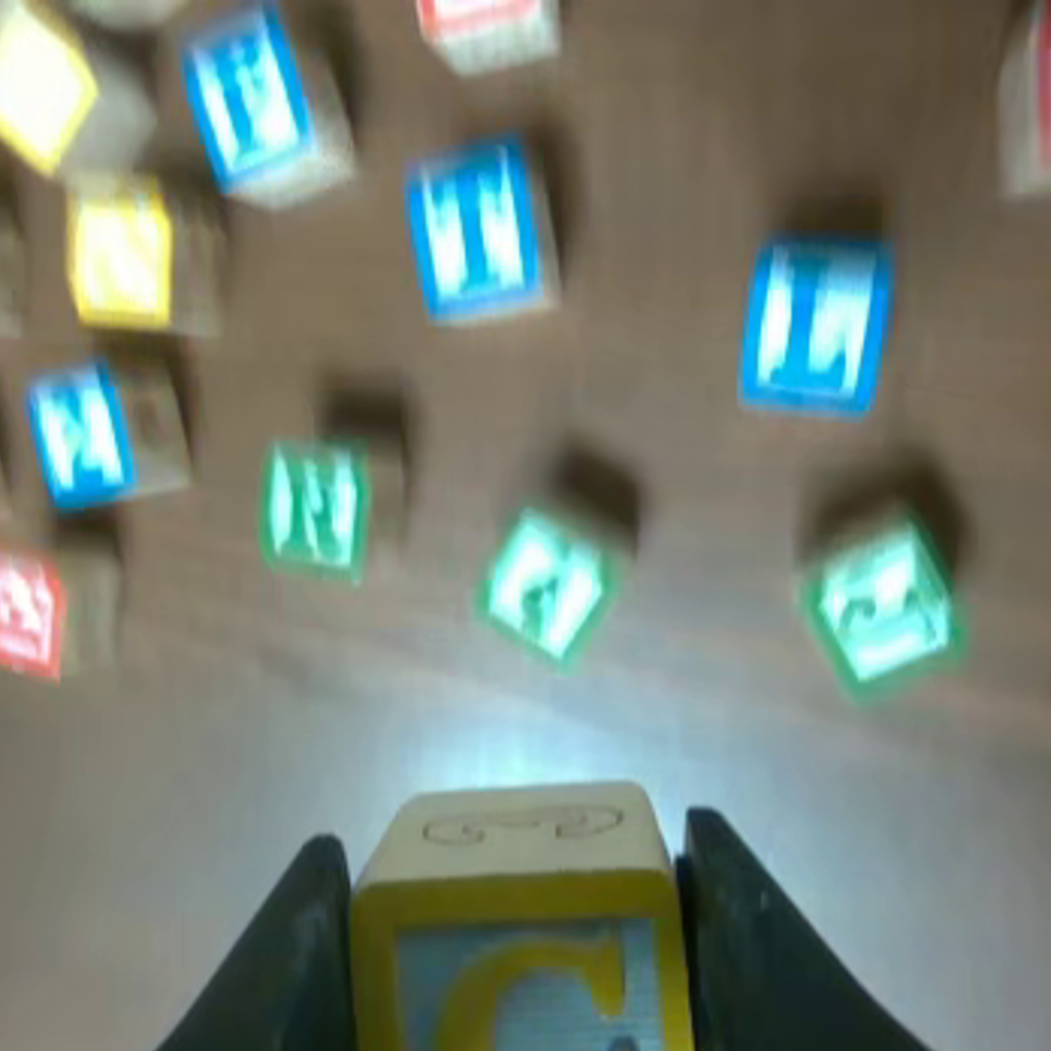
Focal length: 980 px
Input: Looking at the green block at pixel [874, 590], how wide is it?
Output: Maybe 0.032 metres.
